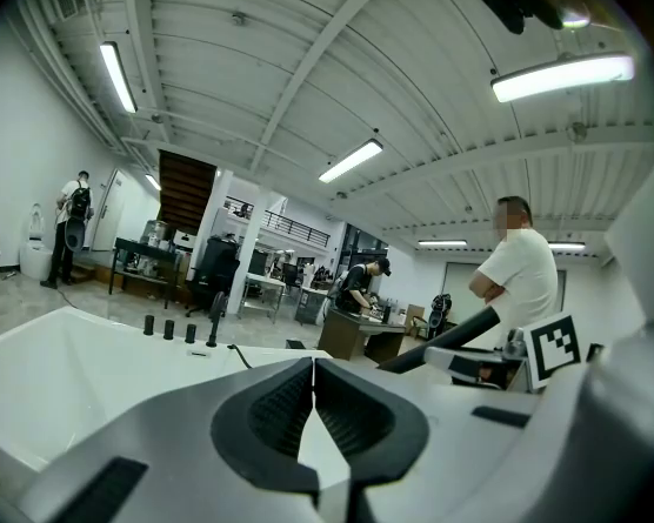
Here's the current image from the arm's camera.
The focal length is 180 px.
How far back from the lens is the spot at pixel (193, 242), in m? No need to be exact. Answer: 3.3
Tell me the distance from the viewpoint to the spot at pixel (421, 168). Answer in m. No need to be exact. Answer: 2.3
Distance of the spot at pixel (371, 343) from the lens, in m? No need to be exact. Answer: 2.1
